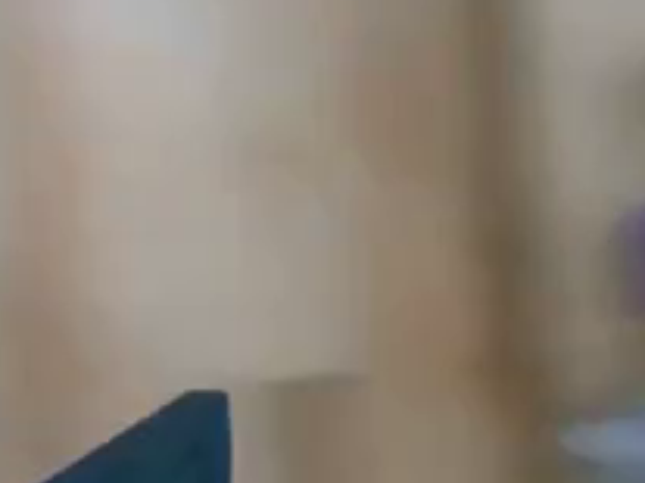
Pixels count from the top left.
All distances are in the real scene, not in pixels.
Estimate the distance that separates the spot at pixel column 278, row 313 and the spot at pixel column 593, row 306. 12.1 centimeters
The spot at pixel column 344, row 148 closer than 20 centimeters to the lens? no
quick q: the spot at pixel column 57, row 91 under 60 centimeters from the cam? yes
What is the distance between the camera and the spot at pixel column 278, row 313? 39.1 centimeters
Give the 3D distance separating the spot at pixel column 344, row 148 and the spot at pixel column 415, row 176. 3.2 centimeters
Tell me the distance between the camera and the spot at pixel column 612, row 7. 39.1 centimeters
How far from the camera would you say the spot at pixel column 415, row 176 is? 41.1 centimeters
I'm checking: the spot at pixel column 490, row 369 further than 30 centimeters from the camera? yes
